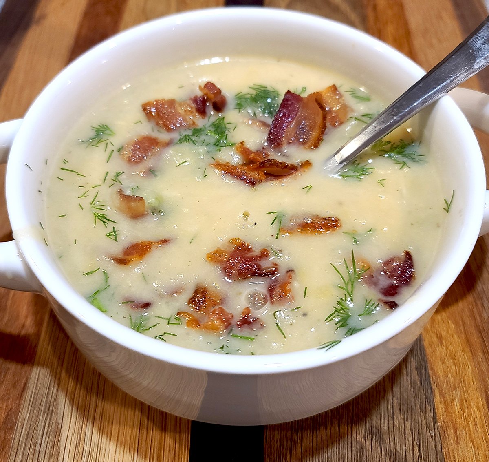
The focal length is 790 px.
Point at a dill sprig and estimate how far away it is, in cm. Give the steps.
Location: (209, 134)
Opposite edges: (176, 140), (235, 127)
Size in pixels = √((235 - 176)² + (140 - 127)²) = 60 px
Actual size ≈ 1.8 cm
Distance from the camera = focal length × actual size / size in pixels = 790 × 1.8 / 60 = 23.7 cm
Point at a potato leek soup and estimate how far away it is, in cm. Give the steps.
Location: (242, 207)
Opposite edges: (49, 192), (442, 224)
Size in pixels = √((442 - 49)² + (224 - 192)²) = 394 px
Actual size ≈ 10.8 cm
Distance from the camera = focal length × actual size / size in pixels = 790 × 10.8 / 394 = 21.7 cm
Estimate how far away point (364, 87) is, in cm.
25.2
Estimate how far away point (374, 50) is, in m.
0.24
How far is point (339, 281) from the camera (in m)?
0.20
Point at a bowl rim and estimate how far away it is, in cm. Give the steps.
Location: (259, 359)
Opposite edges: (9, 195), (468, 253)
Size in pixels = √((468 - 9)² + (253 - 195)²) = 463 px
Actual size ≈ 10.7 cm
Distance from the camera = focal length × actual size / size in pixels = 790 × 10.7 / 463 = 18.3 cm
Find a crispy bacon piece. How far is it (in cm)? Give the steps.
Location: (257, 166)
Opposite edges: (210, 165), (307, 168)
Size in pixels = √((307 - 210)² + (168 - 165)²) = 97 px
Actual size ≈ 2.8 cm
Distance from the camera = focal length × actual size / size in pixels = 790 × 2.8 / 97 = 22.8 cm
